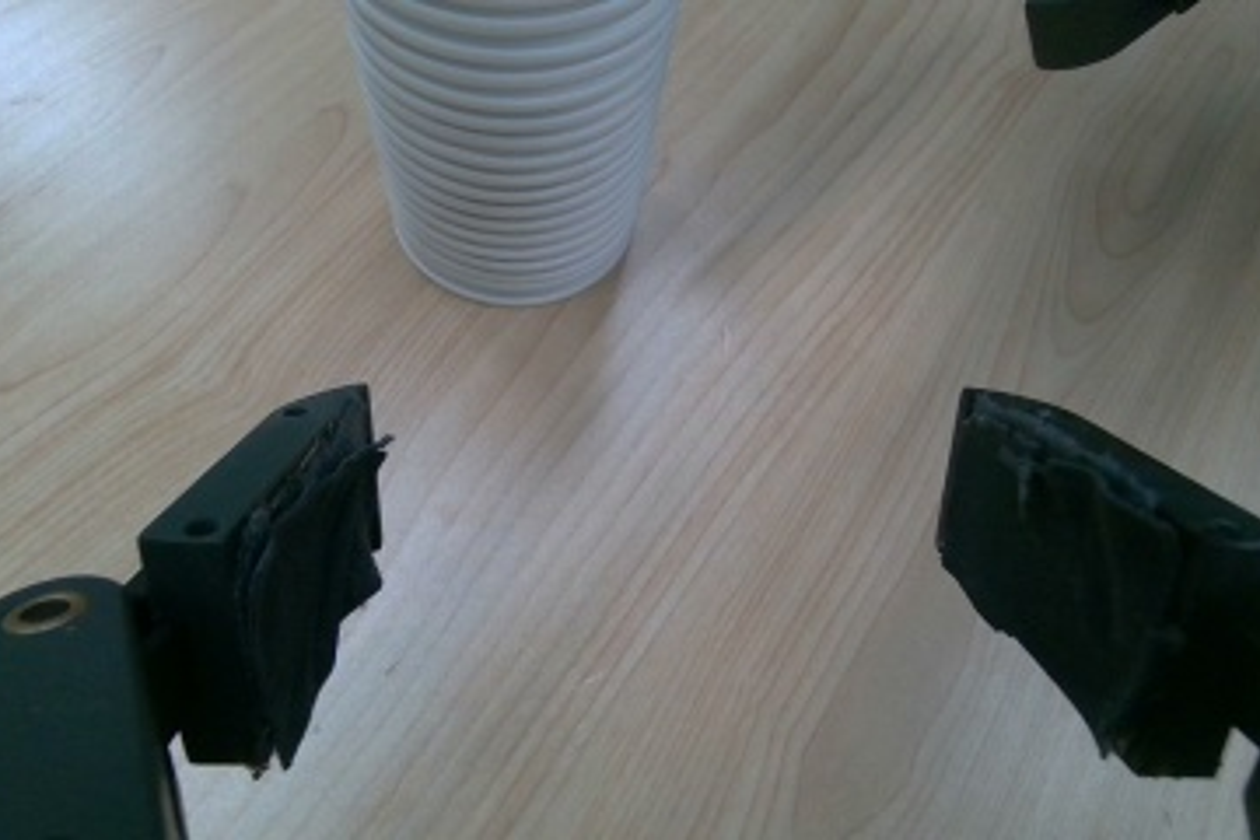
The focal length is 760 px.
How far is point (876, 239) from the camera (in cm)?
23.1
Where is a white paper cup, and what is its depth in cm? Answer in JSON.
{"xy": [509, 82], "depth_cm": 14.6}
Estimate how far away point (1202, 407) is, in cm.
21.3
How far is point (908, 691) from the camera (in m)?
0.17
